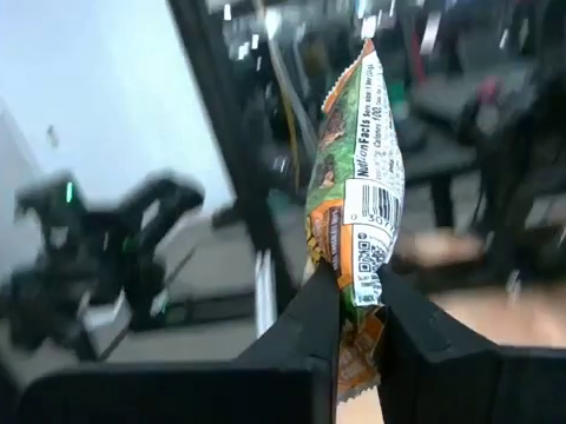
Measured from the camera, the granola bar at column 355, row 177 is 0.104 m away.
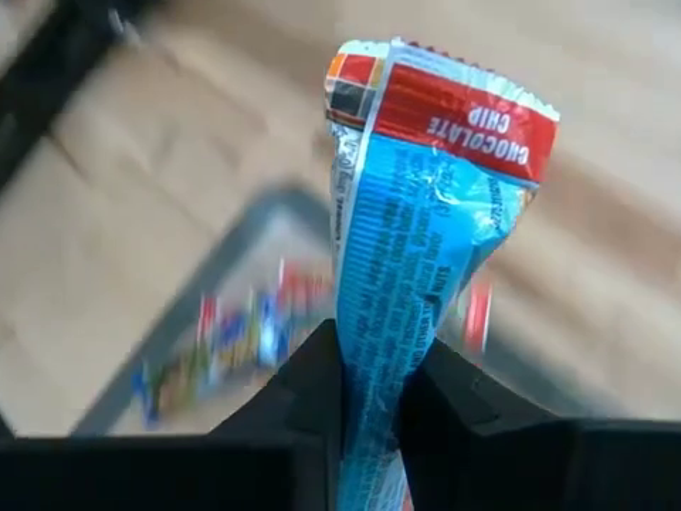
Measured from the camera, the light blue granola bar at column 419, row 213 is 0.070 m away.
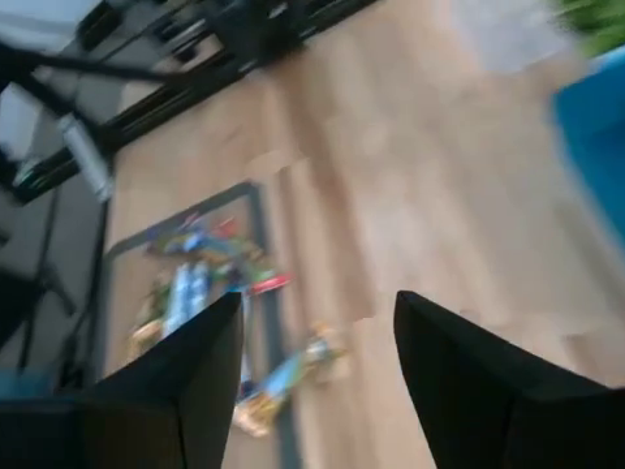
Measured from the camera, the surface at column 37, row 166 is 0.831 m away.
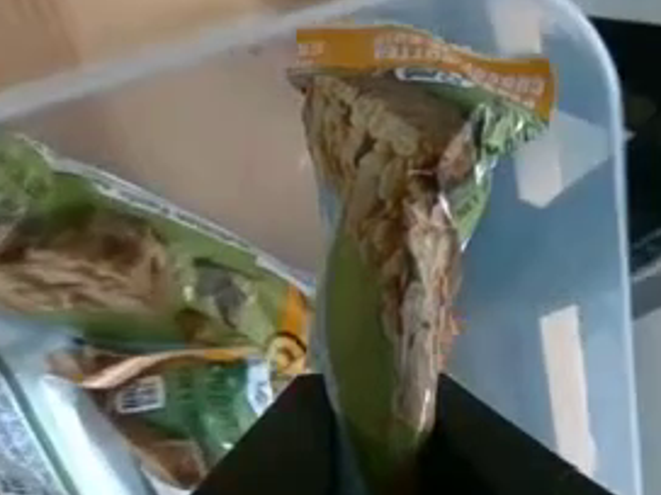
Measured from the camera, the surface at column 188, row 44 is 0.165 m away.
